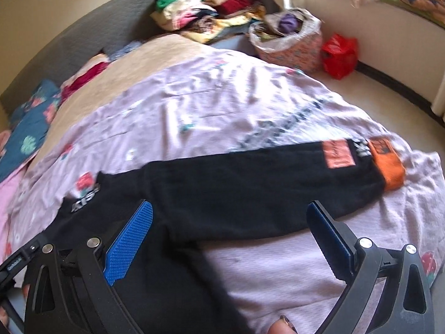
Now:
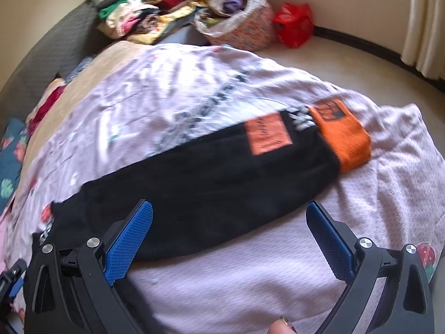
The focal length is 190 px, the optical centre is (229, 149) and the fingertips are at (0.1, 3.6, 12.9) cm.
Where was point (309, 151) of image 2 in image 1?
[366, 172]
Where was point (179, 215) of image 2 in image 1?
[267, 204]
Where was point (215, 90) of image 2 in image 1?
[294, 109]
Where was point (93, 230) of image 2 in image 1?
[162, 208]
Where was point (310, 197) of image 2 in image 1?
[364, 204]
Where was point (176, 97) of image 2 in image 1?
[258, 106]
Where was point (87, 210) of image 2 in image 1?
[153, 188]
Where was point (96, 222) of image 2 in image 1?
[165, 200]
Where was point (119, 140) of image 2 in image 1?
[196, 130]
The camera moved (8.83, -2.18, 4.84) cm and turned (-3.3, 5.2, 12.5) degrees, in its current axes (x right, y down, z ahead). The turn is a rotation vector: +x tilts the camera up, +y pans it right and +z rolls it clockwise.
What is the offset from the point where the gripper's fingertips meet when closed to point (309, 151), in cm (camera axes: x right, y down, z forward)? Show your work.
Match in image 1: (366, 172)
Lens distortion: too large to triangulate
Depth ~ 17.4 cm
Right of the camera ~ 7.8 cm
Down from the camera ~ 0.1 cm
From the fingertips = (right, down, depth) - fingertips = (7.8, 0.1, 17.4) - (0.1, 3.6, 12.9) = (7.7, -3.5, 4.5) cm
Between the fingers? no
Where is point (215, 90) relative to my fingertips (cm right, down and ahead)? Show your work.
Match in image 1: (294, 109)
Lens distortion: too large to triangulate
Depth ~ 26.9 cm
Right of the camera ~ -2.1 cm
Down from the camera ~ -8.8 cm
From the fingertips = (right, down, depth) - fingertips = (-2.1, -8.8, 26.9) - (0.1, 3.6, 12.9) = (-2.2, -12.4, 14.0) cm
Between the fingers? no
